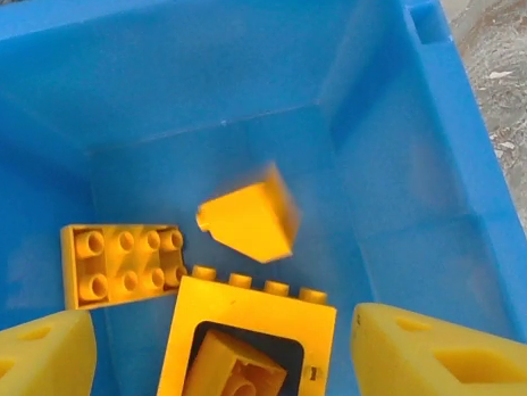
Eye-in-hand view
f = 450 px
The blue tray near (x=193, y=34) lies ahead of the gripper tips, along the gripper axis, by 81 millimetres.
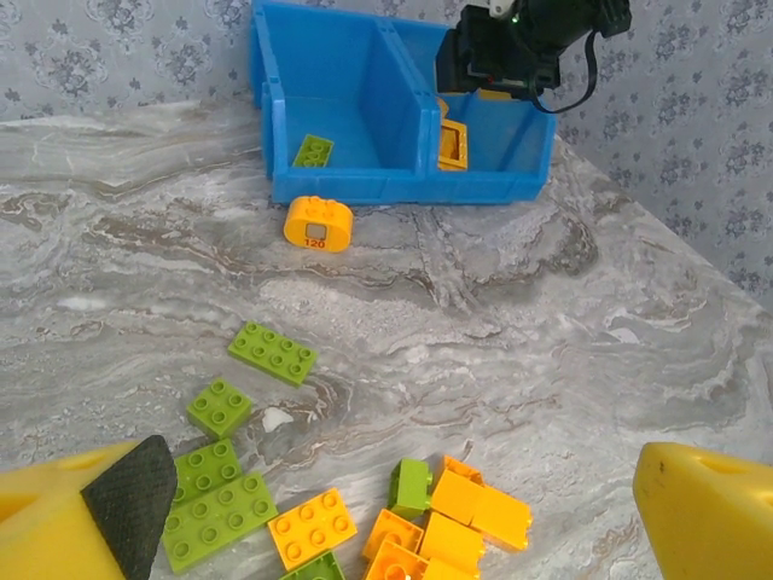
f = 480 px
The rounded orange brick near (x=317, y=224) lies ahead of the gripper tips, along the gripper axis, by 353 millimetres.
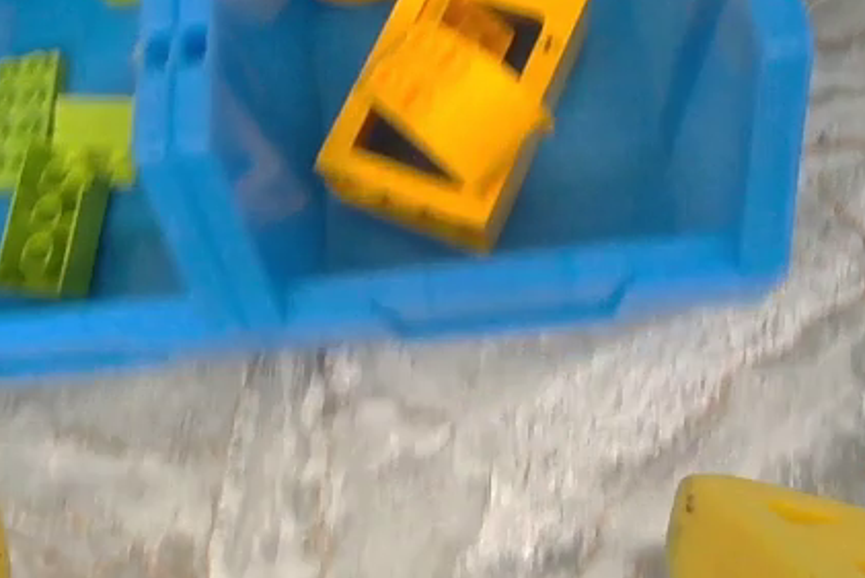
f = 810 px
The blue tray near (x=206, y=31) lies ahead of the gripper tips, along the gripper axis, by 151 millimetres.
